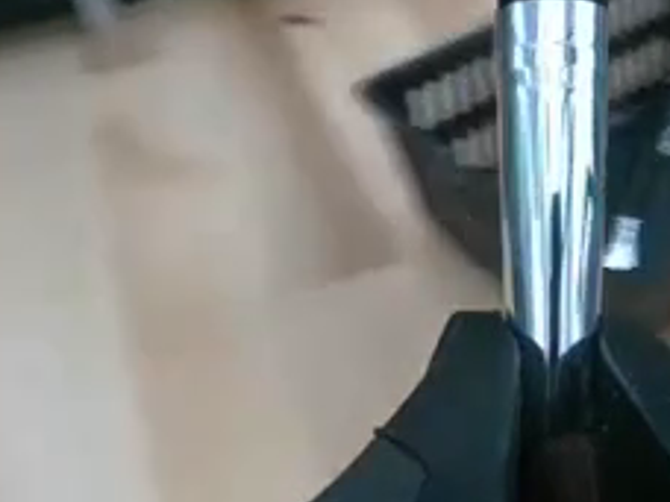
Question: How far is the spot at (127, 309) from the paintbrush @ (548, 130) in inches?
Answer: 9.2

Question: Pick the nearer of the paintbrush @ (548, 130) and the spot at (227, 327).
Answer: paintbrush @ (548, 130)

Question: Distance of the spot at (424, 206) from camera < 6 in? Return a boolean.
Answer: False

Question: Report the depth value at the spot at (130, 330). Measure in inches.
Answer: 11.8

